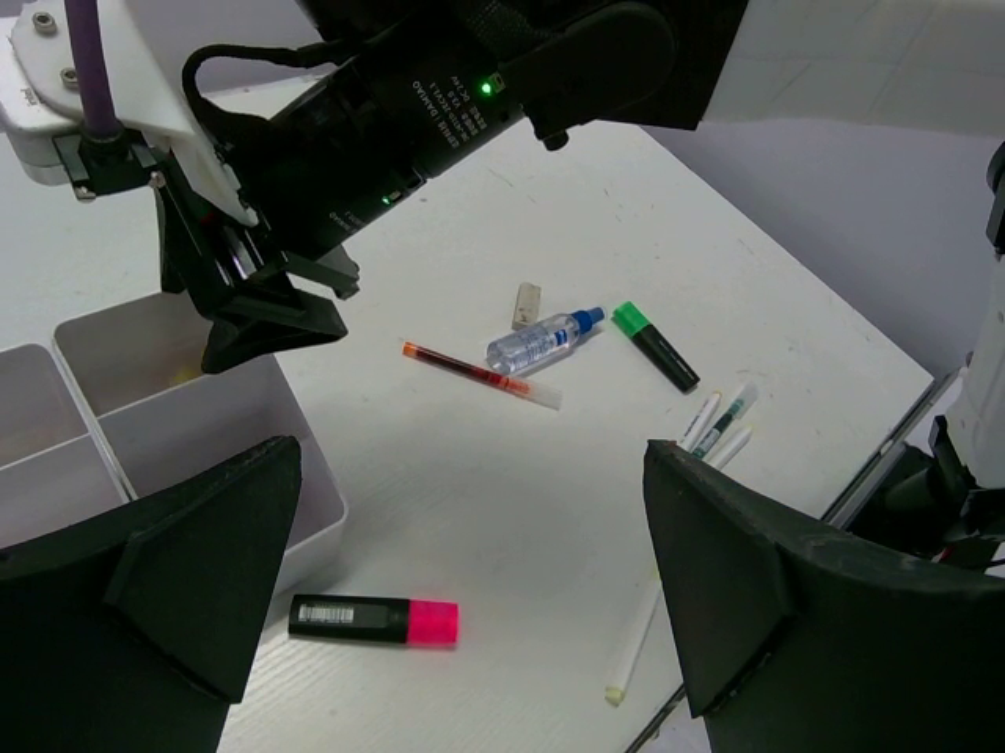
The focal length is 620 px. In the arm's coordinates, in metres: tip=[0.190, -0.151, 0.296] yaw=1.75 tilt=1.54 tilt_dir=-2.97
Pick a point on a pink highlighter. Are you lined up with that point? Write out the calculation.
Pink highlighter: at (347, 618)
Spot straight below the gripper: (346, 688)
Offset right in the image ≈ -0.006 m
Offset up in the image ≈ 0.037 m
Image right, in the arm's axes = (cos(yaw), sin(yaw)) = (cos(1.75), sin(1.75)) = (-0.178, 0.984)
Image up, in the arm's axes = (-sin(yaw), cos(yaw)) = (-0.984, -0.178)
Move = offset right · image right + offset up · image up = -0.006 · (-0.178, 0.984) + 0.037 · (-0.984, -0.178) = (-0.035, -0.012) m
Goal = tip + move = (0.190, -0.151) + (-0.035, -0.012) = (0.155, -0.163) m
Length of the move = √((-0.035)² + (-0.012)²) = 0.037 m
Lined up (within 0.02 m)? 0.037 ≥ 0.02, so no
